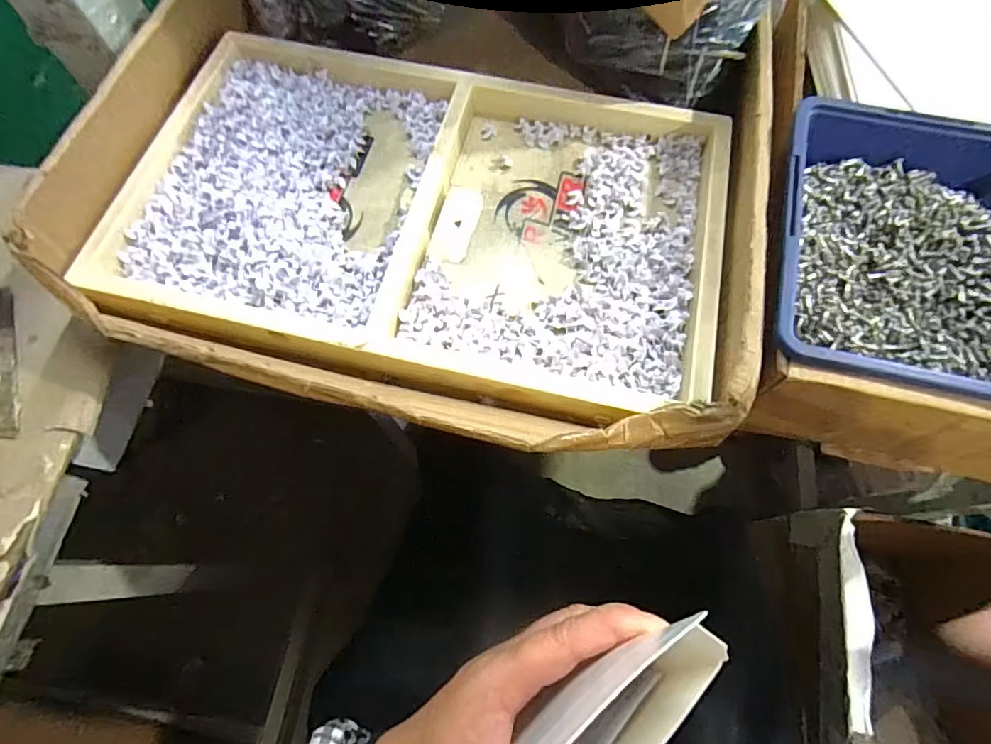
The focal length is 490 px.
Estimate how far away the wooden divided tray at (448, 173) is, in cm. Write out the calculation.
Opposite edges: (66, 272), (713, 386)
True span ≈ 37.0 cm
Span in the image = √((713 − 66)² + (386 − 272)²) = 657 px
Depth = focal length × true span / span in the image = 490 × 37.0 / 657 = 27.6 cm
